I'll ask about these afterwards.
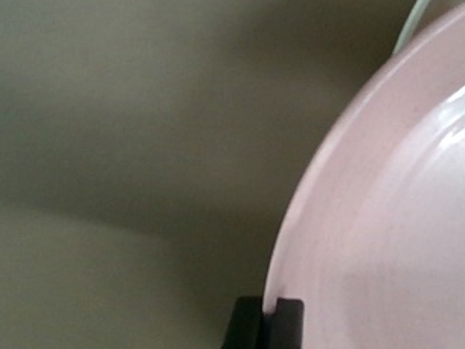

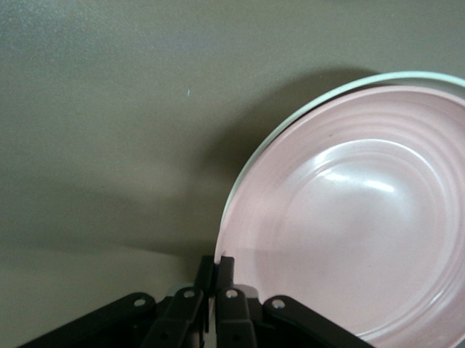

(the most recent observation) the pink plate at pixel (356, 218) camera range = 7.1 inches.
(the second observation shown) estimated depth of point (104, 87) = 5.8 inches.
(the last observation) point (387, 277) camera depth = 7.7 inches.
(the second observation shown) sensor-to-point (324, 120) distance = 5.9 inches.
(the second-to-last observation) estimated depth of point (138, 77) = 7.8 inches.
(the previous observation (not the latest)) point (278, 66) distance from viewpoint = 7.6 inches.
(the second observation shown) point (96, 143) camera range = 6.1 inches.
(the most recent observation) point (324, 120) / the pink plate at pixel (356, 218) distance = 2.8 inches.
